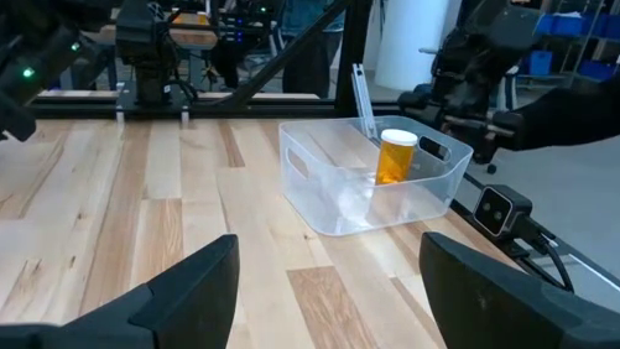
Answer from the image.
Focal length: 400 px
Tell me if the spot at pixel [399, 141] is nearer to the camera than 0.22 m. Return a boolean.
false

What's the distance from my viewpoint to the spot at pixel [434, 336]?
31.2 cm

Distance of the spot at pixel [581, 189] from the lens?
254.4 cm

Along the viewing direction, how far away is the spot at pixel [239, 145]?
62.9 cm

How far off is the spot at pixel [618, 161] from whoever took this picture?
308.2 cm

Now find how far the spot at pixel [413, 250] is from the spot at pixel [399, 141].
12.8 cm

